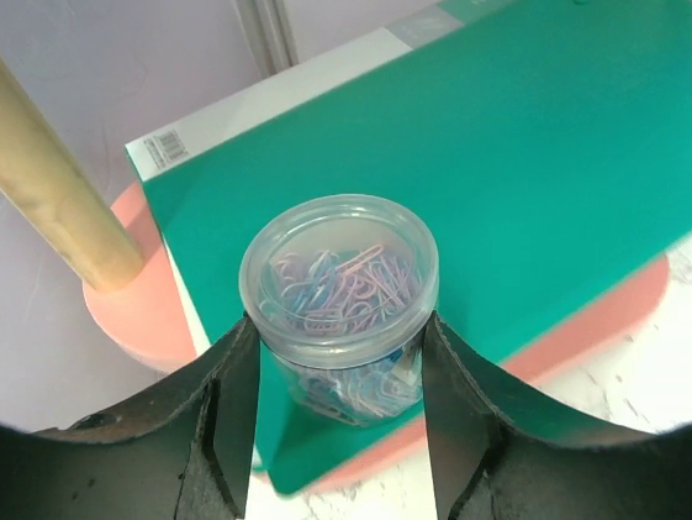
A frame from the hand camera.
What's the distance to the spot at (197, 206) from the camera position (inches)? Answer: 10.1 inches
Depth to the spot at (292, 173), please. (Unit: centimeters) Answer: 25.8 centimeters
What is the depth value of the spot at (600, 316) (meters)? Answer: 0.361 meters
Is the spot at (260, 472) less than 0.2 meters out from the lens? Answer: yep
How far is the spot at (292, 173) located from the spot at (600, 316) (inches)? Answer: 10.2 inches
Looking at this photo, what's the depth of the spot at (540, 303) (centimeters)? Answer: 18.0 centimeters
